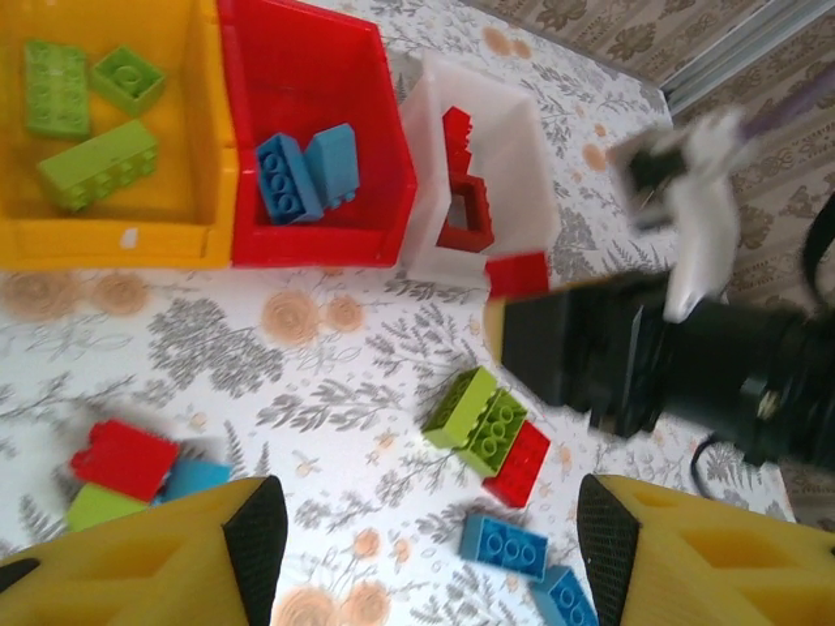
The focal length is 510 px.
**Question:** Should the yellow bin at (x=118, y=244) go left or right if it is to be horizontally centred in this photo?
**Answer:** Right.

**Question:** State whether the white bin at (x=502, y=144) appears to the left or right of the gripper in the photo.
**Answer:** Right.

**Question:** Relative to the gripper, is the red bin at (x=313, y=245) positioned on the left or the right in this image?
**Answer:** Left.

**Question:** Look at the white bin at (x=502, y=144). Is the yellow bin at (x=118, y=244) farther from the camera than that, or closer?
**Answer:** Closer.

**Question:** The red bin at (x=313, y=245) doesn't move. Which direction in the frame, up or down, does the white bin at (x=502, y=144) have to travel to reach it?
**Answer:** Down.

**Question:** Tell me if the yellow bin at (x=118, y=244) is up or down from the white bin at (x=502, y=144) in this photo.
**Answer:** Down.

